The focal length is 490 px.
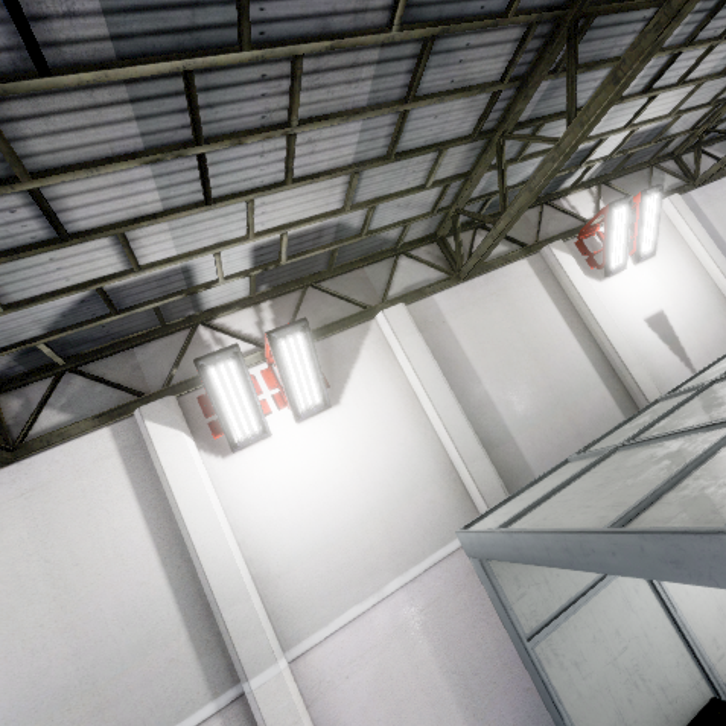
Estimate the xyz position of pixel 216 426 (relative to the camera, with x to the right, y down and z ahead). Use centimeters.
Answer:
(-213, 92, 767)

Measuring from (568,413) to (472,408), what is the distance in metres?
1.93

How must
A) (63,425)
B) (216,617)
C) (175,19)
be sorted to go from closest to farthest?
1. (175,19)
2. (216,617)
3. (63,425)

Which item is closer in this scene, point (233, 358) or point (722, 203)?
point (233, 358)

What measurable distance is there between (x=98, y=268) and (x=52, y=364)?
7.83 ft

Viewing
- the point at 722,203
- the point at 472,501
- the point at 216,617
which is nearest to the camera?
the point at 216,617

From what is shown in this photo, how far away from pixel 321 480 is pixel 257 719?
2961 mm

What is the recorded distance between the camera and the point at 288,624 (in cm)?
705

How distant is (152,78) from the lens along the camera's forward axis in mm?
3936

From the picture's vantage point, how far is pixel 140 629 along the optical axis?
6772mm

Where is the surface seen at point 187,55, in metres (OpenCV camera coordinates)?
(-1.35, -2.42, 3.83)

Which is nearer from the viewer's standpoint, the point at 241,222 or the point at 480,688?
the point at 241,222

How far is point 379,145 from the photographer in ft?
19.8

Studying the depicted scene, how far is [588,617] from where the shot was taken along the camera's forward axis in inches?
230

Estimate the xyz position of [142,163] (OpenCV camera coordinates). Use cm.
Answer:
(-200, -186, 462)

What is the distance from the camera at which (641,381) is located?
356 inches

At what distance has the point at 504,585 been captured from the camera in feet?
19.0

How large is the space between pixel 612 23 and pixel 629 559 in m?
6.39

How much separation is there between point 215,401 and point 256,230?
2428 millimetres

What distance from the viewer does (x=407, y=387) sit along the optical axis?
8.40 metres

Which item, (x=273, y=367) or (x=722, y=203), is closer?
(x=273, y=367)

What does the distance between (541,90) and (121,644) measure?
919 cm

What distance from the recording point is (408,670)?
712cm
